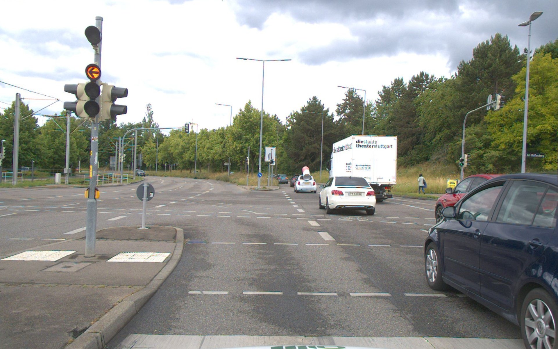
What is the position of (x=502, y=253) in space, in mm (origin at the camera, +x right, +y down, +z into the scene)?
(2133, 760, 4581)

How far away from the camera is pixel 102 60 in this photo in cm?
799

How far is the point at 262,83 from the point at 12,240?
112 feet

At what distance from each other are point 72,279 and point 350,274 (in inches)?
157

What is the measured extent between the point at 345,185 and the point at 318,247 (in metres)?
7.75

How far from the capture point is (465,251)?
5436 mm

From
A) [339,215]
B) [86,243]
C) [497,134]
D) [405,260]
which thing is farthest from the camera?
[497,134]

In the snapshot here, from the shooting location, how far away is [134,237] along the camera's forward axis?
10239 millimetres

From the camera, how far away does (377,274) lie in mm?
7237

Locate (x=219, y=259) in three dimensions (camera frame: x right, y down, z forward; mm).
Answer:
(-1122, 1474, 8265)

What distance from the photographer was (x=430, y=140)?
2748 inches

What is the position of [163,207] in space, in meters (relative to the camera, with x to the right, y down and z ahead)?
(-5.09, 1.44, 19.88)

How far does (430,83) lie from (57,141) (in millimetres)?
58788

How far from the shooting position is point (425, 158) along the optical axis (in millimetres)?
68897

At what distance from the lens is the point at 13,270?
6906 millimetres

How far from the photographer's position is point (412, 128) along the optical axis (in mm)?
68759

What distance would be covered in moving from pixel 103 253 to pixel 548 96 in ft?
161

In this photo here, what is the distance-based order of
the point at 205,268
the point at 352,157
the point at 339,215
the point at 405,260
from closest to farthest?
the point at 205,268
the point at 405,260
the point at 339,215
the point at 352,157

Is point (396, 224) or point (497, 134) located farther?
point (497, 134)

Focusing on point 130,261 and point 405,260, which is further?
point 405,260

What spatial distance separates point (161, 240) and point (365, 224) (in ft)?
21.5

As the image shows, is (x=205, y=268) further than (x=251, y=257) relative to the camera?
No

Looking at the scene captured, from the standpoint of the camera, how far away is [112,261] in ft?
25.1
